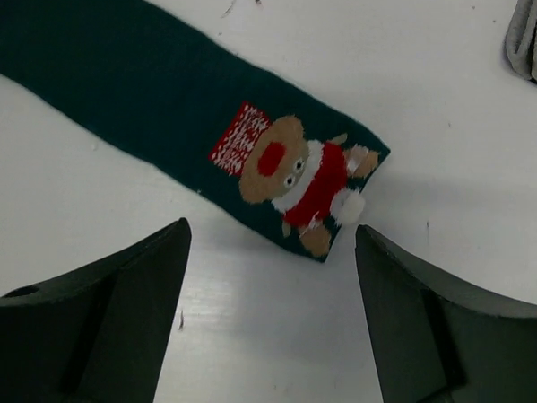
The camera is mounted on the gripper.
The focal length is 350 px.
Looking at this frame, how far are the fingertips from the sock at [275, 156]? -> 6.8 cm
